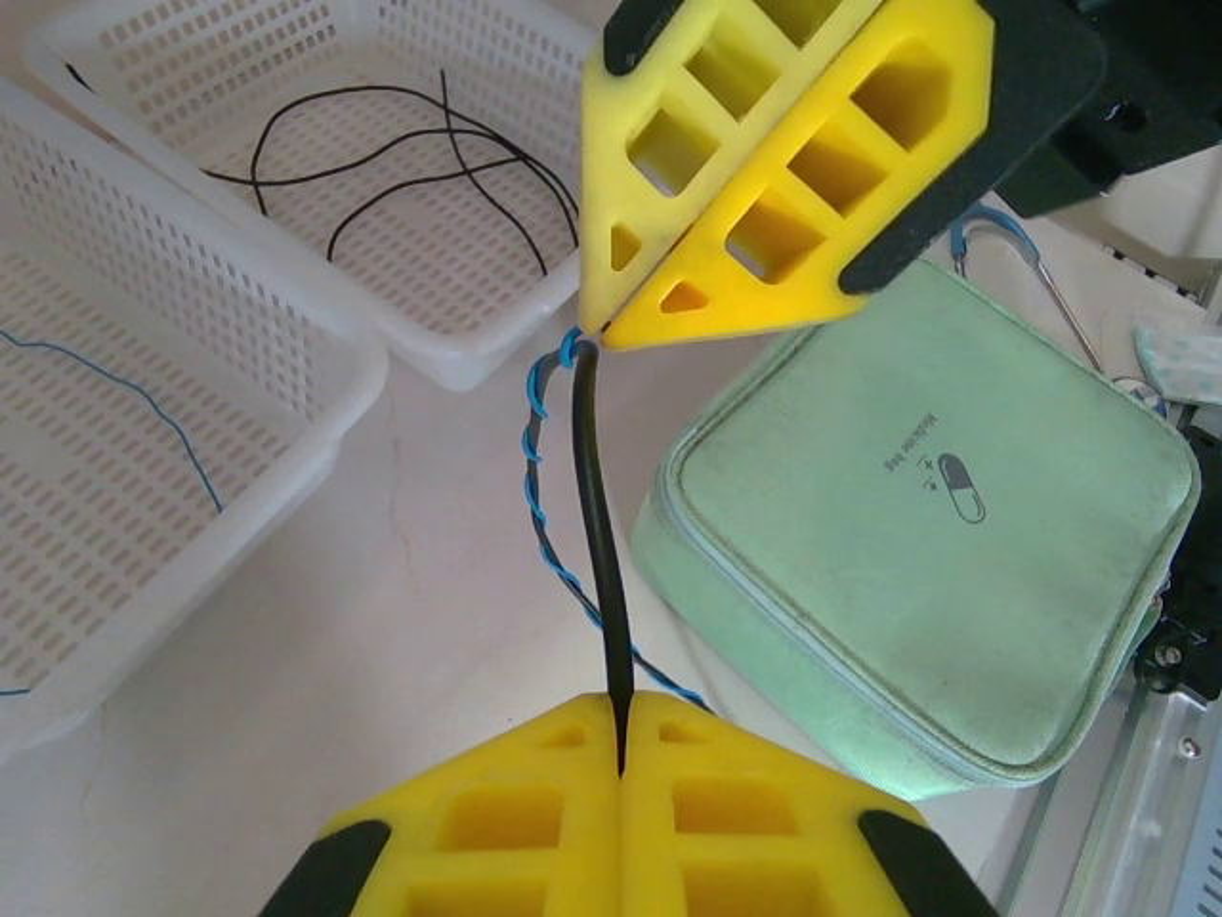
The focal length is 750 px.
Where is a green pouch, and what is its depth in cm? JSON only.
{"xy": [919, 524], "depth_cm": 37.5}
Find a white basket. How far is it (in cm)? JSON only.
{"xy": [188, 77], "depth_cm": 50.2}
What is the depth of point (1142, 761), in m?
0.420
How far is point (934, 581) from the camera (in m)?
0.360
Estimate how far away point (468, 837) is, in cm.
7.1
